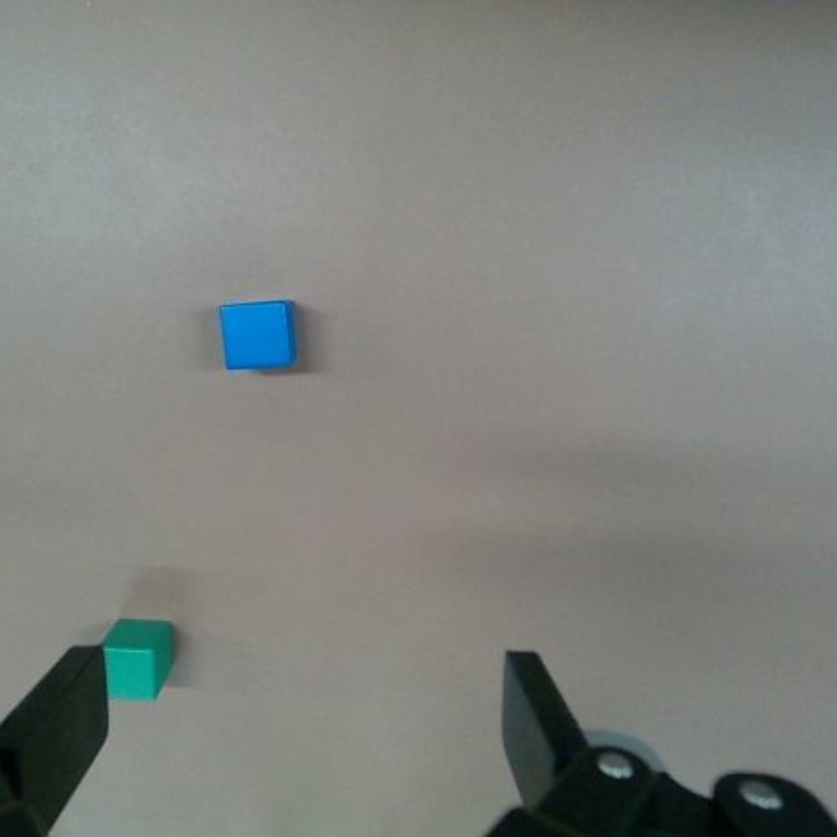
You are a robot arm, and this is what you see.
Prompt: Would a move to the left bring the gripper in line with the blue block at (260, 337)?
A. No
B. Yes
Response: B. Yes

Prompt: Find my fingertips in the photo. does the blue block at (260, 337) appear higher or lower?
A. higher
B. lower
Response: A. higher

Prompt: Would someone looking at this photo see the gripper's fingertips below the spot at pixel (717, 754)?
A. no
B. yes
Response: A. no

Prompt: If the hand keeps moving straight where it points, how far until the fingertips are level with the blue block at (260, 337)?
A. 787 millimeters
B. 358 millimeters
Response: B. 358 millimeters

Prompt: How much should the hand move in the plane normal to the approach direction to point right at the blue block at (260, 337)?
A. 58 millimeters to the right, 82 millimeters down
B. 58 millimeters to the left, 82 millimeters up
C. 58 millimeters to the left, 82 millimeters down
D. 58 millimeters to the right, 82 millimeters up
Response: B. 58 millimeters to the left, 82 millimeters up

